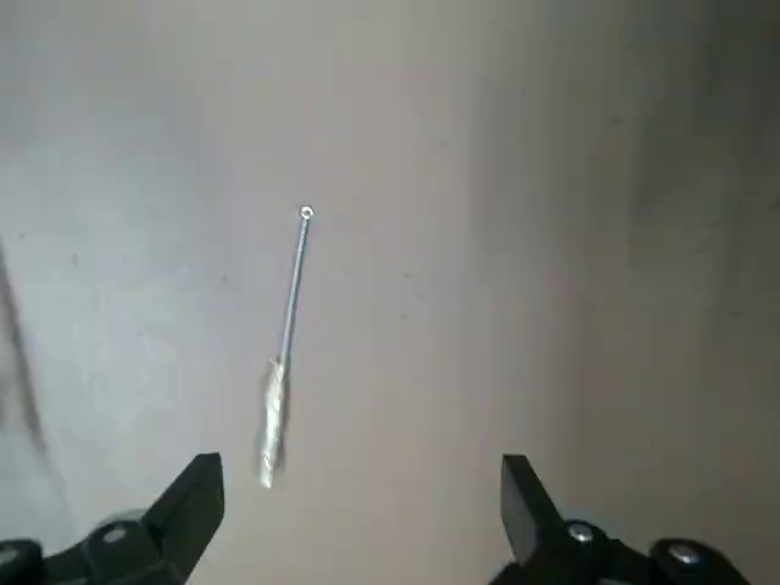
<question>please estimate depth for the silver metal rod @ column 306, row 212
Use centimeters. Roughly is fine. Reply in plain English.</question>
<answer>I'd estimate 29 cm.</answer>
